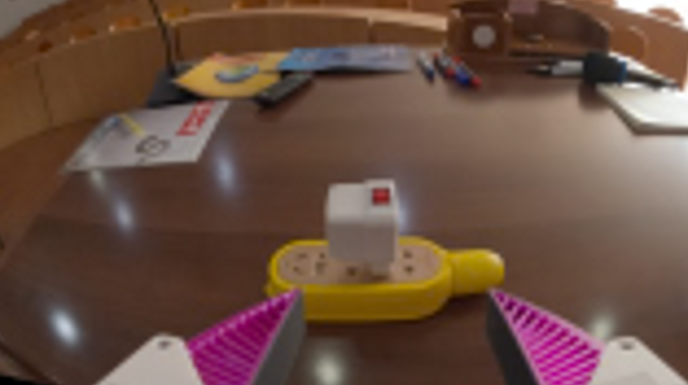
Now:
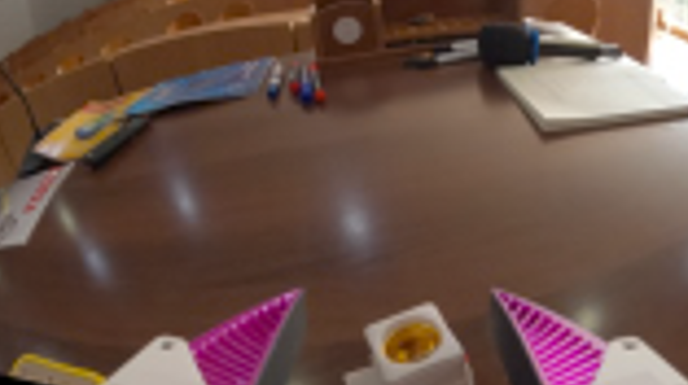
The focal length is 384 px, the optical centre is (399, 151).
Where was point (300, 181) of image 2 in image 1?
[491, 135]
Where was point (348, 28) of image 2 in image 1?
[484, 35]
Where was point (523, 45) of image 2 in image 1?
[615, 71]
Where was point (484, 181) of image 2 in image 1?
[610, 150]
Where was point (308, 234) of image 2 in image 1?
[516, 165]
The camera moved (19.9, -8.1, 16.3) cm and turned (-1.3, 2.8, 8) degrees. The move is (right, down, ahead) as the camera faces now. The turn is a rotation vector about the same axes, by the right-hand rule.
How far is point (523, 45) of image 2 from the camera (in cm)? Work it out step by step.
In image 1: (615, 71)
Lens distortion: too large to triangulate
Depth ≈ 56.5 cm
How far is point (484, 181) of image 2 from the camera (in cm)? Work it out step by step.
In image 1: (610, 150)
Lens distortion: too large to triangulate
Depth ≈ 34.8 cm
